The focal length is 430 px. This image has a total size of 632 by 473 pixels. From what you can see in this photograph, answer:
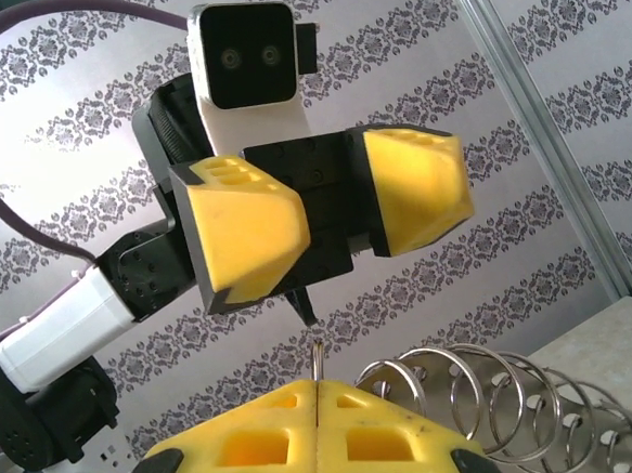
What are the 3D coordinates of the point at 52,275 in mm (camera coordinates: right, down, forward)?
(-465, 69, 746)

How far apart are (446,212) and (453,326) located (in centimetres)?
69.3

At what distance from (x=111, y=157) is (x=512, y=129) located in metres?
0.711

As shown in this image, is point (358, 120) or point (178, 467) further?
point (358, 120)

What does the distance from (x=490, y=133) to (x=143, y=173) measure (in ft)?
2.031

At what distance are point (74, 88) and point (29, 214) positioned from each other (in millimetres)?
232

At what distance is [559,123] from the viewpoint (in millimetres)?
730

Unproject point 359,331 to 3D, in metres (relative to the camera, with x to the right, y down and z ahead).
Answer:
(0.079, 0.175, 0.781)

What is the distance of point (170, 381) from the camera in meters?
0.769

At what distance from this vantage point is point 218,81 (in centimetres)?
19.0

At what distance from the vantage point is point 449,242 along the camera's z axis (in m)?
0.778

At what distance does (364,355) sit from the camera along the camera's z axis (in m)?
0.785

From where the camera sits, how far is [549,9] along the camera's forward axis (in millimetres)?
618

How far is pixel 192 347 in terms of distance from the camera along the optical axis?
0.767m

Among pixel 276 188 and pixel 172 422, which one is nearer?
pixel 276 188

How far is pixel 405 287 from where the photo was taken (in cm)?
78.0

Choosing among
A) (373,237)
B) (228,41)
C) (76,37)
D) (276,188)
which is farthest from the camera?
(76,37)

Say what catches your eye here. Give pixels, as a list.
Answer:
- keyring (490,399)
